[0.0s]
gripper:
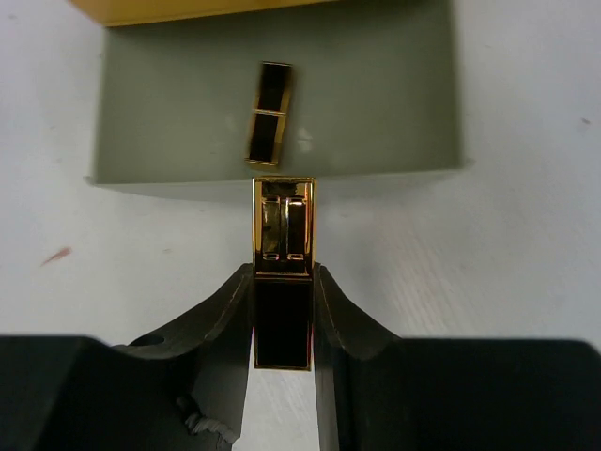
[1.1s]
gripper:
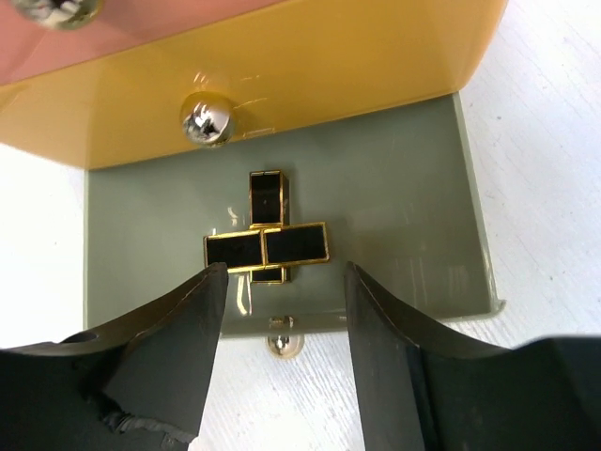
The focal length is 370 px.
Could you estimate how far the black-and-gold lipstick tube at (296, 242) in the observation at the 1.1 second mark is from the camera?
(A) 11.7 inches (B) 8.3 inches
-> (B) 8.3 inches
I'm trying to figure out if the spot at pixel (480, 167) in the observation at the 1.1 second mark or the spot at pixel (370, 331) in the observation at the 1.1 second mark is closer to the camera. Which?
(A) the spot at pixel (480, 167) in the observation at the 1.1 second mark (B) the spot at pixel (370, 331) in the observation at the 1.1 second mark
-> (B) the spot at pixel (370, 331) in the observation at the 1.1 second mark
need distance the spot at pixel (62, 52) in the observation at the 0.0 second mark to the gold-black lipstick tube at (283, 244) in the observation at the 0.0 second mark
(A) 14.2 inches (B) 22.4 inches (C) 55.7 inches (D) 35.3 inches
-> (A) 14.2 inches
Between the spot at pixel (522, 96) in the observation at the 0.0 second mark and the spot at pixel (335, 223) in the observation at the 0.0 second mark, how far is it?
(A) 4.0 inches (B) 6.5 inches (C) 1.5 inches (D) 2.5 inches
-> (B) 6.5 inches
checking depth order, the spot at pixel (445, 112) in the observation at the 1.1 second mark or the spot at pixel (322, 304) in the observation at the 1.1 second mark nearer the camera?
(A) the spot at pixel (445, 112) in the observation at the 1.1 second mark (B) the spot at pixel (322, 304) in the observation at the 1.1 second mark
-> (A) the spot at pixel (445, 112) in the observation at the 1.1 second mark
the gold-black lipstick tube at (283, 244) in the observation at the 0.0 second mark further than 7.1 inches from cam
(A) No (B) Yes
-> (A) No
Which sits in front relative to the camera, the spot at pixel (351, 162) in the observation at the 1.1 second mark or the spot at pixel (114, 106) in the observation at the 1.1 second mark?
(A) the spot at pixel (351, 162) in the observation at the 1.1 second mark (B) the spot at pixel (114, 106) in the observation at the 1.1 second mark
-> (B) the spot at pixel (114, 106) in the observation at the 1.1 second mark
